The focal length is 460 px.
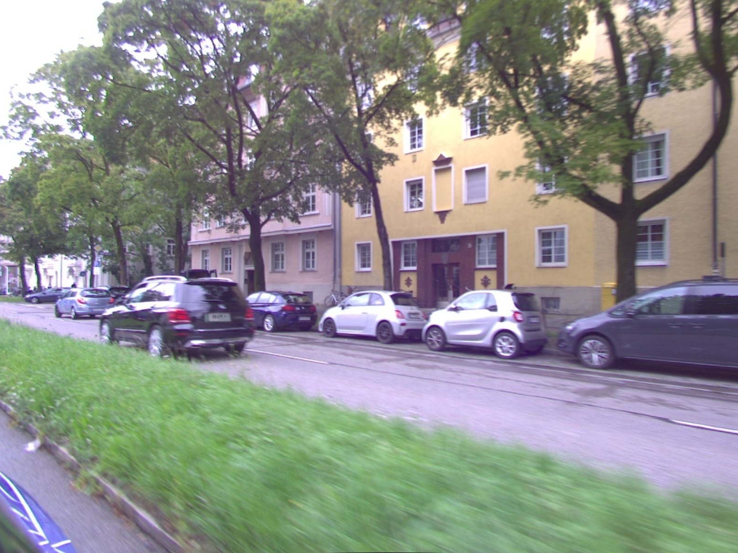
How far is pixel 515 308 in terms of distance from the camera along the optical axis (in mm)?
10115

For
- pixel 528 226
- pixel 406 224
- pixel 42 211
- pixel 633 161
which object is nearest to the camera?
pixel 633 161

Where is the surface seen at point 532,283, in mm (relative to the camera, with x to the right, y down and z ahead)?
(7056, 302, 19605)

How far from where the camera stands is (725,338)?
7359mm

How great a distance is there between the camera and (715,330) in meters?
7.42

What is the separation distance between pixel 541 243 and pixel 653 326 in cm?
1197

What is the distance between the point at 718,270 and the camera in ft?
49.3

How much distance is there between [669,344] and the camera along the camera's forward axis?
786cm

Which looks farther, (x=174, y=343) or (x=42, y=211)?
(x=42, y=211)

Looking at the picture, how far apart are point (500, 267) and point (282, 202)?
469 inches

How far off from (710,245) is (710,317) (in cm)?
998

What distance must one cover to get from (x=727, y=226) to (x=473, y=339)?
11013 millimetres

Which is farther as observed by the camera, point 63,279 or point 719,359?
point 63,279

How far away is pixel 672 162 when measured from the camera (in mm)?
16070

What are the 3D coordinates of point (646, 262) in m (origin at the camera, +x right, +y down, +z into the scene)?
(10.39, -0.50, 16.76)

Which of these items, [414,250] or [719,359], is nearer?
[719,359]

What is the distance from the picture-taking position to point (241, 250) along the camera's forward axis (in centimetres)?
3594

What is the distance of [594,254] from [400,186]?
10.7 metres

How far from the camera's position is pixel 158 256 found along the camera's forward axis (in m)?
57.0

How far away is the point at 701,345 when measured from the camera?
24.7 ft

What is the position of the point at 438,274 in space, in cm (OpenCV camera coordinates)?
(366, -10, 2387)

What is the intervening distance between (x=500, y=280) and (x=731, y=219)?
873cm

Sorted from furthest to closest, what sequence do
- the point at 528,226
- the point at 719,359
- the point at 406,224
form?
the point at 406,224 → the point at 528,226 → the point at 719,359
